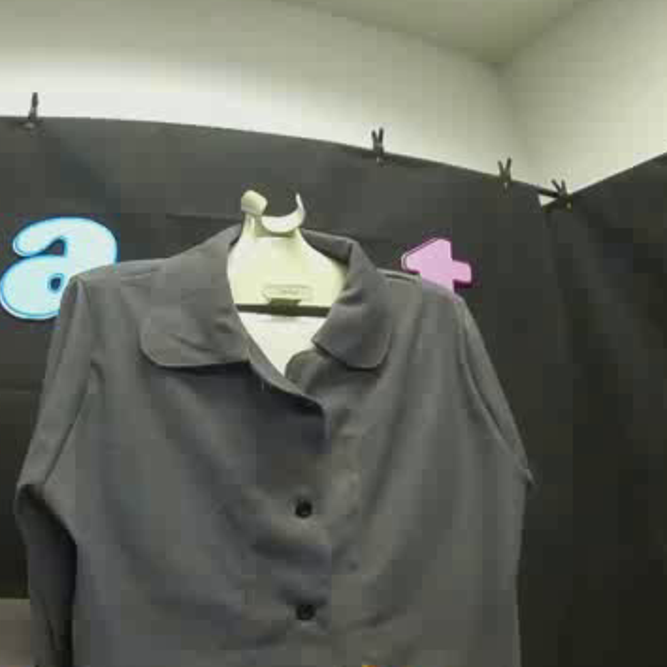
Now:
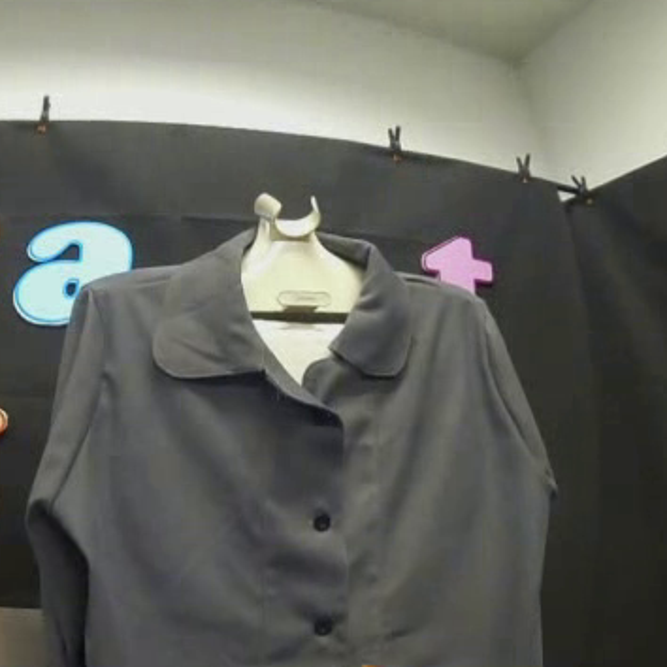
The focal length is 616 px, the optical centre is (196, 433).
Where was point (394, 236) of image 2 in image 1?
[376, 236]
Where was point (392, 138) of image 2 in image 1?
[376, 140]
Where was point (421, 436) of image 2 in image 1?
[400, 426]
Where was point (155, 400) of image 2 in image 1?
[142, 388]
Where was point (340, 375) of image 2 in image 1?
[322, 367]
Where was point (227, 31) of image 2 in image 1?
[215, 31]
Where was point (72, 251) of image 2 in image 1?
[57, 246]
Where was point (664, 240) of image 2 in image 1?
[642, 243]
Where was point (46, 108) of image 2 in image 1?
[34, 105]
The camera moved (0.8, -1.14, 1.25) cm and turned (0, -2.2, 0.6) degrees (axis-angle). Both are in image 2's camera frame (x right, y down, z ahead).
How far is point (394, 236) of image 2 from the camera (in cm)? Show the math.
Same point in image 1: (376, 236)
Lens distortion: too large to triangulate
Depth ~ 123.2 cm
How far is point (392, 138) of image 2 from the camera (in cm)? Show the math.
Same point in image 1: (376, 140)
Lens distortion: too large to triangulate
Depth ~ 129.5 cm
